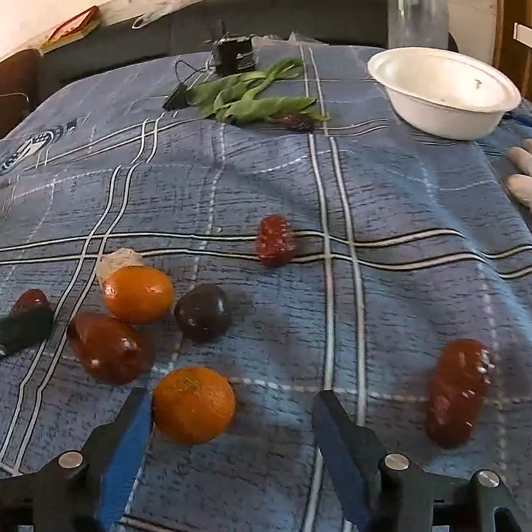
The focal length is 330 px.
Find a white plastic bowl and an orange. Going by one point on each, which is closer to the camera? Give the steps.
White plastic bowl: at (445, 92), depth: about 23.4 cm
Orange: at (194, 404), depth: about 11.0 cm
Compare the depths: 11.0 < 23.4
Answer: orange
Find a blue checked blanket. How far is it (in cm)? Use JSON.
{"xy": [399, 217], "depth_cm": 16.0}
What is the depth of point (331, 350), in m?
0.138
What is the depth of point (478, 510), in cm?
4.7
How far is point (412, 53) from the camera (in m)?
0.228
